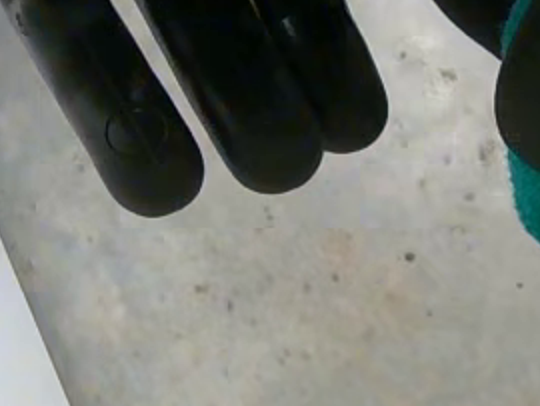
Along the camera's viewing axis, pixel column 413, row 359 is five hundred fifty-eight millimetres out.
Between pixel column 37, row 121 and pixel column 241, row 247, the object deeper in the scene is pixel column 37, row 121.
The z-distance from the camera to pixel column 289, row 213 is six hundred seventy-three millimetres.
